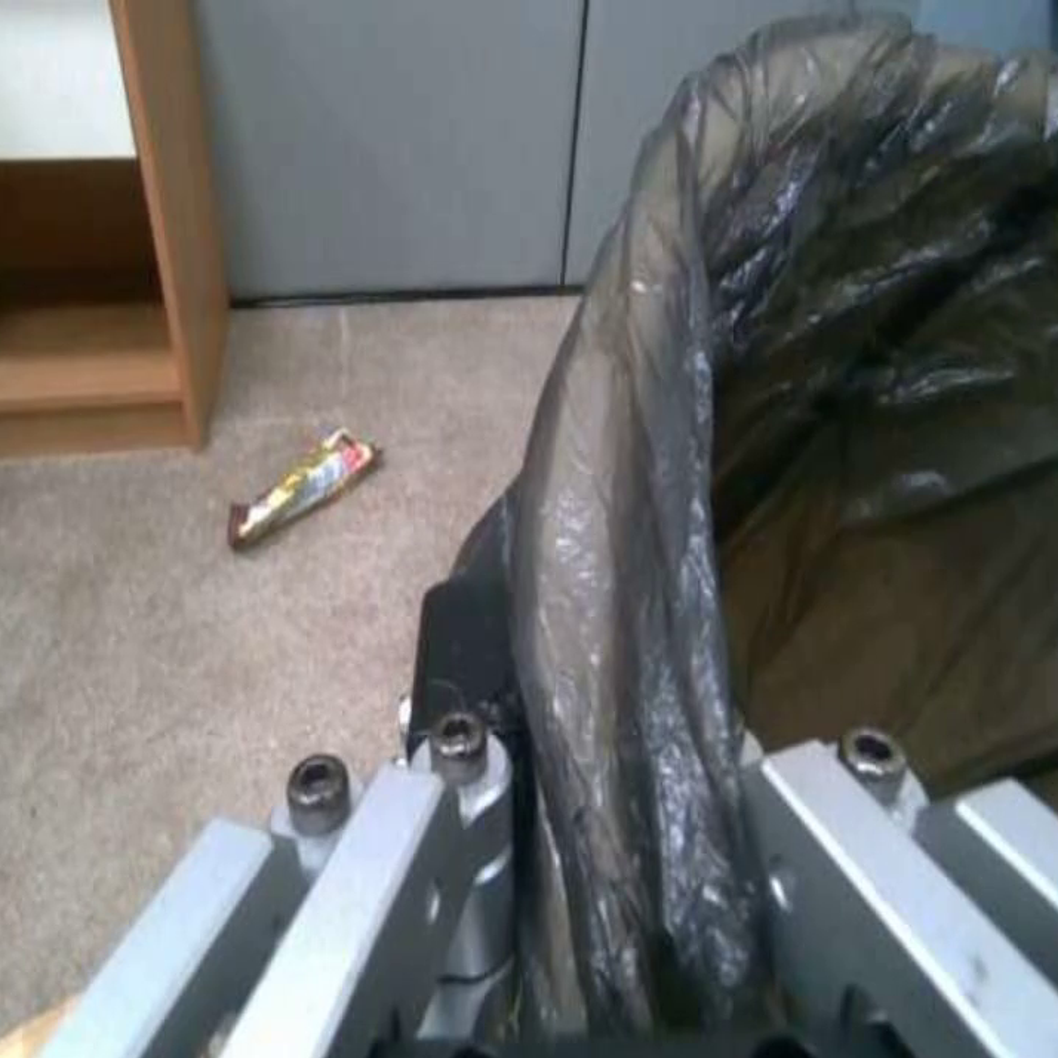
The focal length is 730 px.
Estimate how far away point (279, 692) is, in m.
0.705
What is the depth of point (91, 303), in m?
1.015
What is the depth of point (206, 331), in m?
0.970
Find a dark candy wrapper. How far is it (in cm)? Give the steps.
Pixel: (304, 486)
Endpoints: (228, 543), (365, 442)
Span in pixels = sqrt((365 - 228)**2 + (543 - 442)**2) = 170 px
True span ~ 19.3 cm
Depth = focal length * true span / span in pixels = 730 * 19.3 / 170 = 82.9 cm
